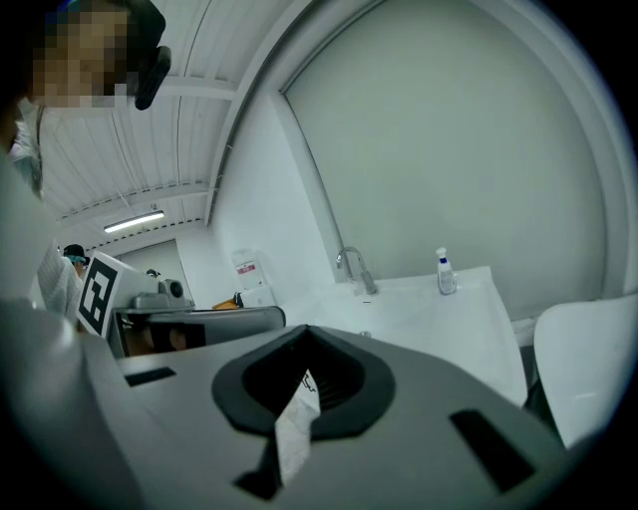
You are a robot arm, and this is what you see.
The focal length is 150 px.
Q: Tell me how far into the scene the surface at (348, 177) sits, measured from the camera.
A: That's 855mm.
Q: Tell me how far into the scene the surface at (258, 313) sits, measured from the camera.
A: That's 110mm.
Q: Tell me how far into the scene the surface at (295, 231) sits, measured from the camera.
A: That's 1101mm.
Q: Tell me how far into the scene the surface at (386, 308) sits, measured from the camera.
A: That's 578mm.
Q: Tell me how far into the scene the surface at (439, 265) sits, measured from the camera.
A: That's 451mm.
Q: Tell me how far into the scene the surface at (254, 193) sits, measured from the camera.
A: That's 1424mm.
